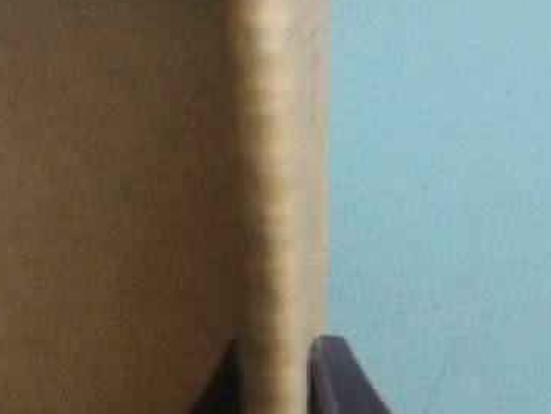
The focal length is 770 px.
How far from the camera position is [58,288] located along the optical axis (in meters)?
0.16

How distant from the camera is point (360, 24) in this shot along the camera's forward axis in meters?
0.48

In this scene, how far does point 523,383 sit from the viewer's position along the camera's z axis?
1.351ft

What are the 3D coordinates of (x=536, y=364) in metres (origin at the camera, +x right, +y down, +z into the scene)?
(0.140, 0.085, 0.416)

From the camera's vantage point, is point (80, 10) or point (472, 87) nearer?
point (80, 10)

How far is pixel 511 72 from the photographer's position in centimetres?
48.0

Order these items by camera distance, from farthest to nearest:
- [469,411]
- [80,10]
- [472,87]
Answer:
1. [472,87]
2. [469,411]
3. [80,10]

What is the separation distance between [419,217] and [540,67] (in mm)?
134

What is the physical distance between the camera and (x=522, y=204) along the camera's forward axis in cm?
44.9

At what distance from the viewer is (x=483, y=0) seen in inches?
19.57

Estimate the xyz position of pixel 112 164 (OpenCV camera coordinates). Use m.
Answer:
(-0.033, -0.009, 0.155)

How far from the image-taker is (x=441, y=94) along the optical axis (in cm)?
46.9

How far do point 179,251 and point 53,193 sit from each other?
0.092 feet

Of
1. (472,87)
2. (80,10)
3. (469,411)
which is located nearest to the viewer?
(80,10)

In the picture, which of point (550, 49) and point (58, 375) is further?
point (550, 49)

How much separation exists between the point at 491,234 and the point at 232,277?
0.31m

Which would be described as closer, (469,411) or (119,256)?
(119,256)

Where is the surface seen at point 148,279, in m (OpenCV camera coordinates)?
(-0.027, 0.015, 0.162)

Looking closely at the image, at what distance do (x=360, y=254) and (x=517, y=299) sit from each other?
0.297 feet

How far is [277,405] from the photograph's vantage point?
3.66 inches

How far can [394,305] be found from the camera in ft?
1.37

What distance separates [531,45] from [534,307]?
17.1 cm

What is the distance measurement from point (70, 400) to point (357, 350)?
25.6cm
